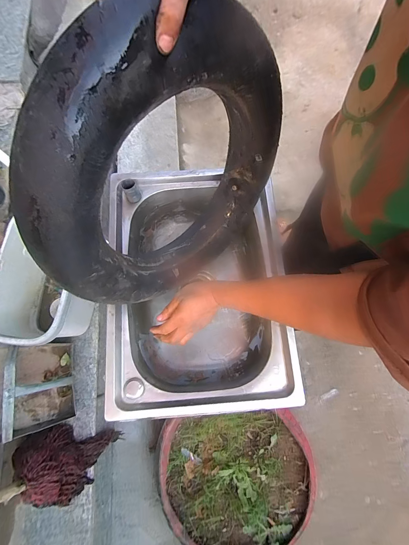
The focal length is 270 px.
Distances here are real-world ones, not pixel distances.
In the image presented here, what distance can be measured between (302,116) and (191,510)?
6.333 ft

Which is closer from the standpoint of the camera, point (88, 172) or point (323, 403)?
point (88, 172)

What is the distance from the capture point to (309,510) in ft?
2.952

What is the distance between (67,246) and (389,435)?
55.68 inches

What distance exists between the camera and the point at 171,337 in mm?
488

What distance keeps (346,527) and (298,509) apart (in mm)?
252

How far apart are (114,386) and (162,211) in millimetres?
413

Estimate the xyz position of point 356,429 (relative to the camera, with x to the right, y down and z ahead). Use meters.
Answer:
(0.638, 0.657, 1.137)

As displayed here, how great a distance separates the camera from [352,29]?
1.767m

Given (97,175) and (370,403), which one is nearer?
(97,175)

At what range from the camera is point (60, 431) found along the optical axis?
0.867 m

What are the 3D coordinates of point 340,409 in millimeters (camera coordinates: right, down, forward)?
(584, 586, 1164)

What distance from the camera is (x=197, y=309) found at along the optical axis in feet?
1.531

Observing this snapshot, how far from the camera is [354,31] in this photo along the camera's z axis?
5.800 ft

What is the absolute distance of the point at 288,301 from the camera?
37.2cm

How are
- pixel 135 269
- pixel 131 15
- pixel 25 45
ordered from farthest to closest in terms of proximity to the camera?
pixel 25 45 > pixel 135 269 > pixel 131 15

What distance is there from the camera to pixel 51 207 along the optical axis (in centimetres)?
28.2

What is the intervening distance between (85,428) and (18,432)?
0.191 m

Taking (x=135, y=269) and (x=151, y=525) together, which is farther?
(x=151, y=525)

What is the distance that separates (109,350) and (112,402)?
94 millimetres

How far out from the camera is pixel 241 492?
941mm

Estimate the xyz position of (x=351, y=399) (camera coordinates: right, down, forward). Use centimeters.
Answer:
(63.4, 54.6, 117.2)

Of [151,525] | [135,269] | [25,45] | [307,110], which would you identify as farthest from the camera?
[307,110]
